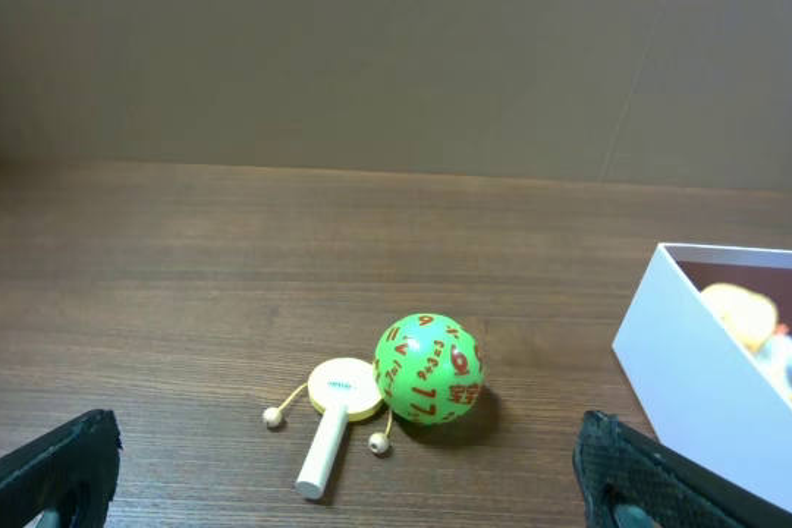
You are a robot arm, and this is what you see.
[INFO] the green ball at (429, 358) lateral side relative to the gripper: right
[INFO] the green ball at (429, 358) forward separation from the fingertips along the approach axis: 14 cm
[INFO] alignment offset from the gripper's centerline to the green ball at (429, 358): 4 cm right, 9 cm down
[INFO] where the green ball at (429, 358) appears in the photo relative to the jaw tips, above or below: above
